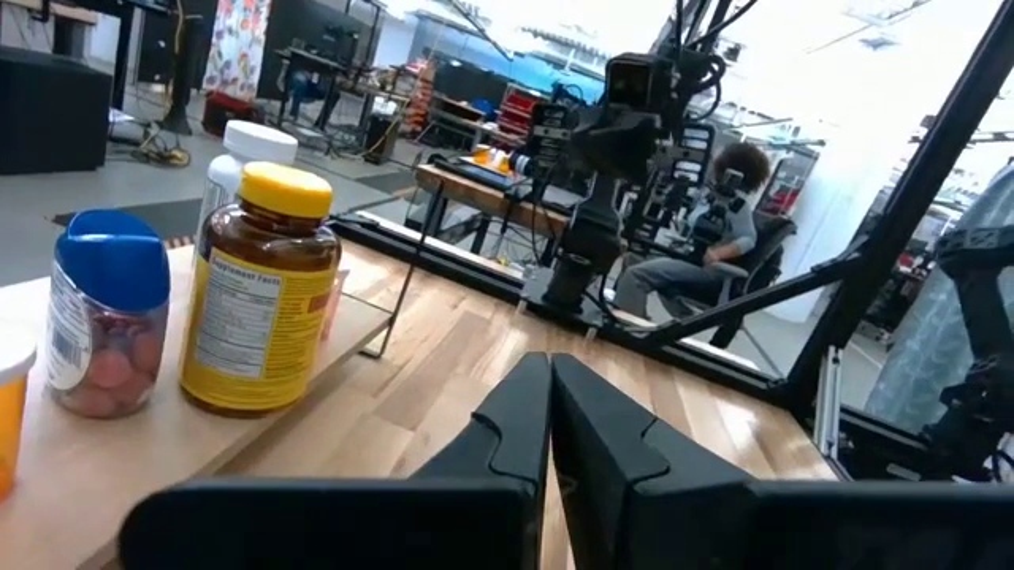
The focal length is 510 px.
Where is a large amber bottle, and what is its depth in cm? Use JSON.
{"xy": [259, 293], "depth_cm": 26.8}
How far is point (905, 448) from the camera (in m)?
0.715
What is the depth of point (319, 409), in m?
0.396
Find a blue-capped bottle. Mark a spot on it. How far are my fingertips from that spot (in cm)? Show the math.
Where the fingertips would meet: pixel (557, 378), depth ≈ 11.0 cm
Blue-capped bottle: pixel (108, 309), depth ≈ 23.9 cm
Forward = object depth - fingertip depth = 23.9 - 11.0 = 12.9 cm
Right of the fingertips ≈ -20.0 cm
Down from the fingertips ≈ -0.9 cm
Total distance = √(forward² + right² + down²) = √(12.9² + (-20.0)² + (-0.9)²) = 23.8 cm
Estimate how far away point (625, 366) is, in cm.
68.0
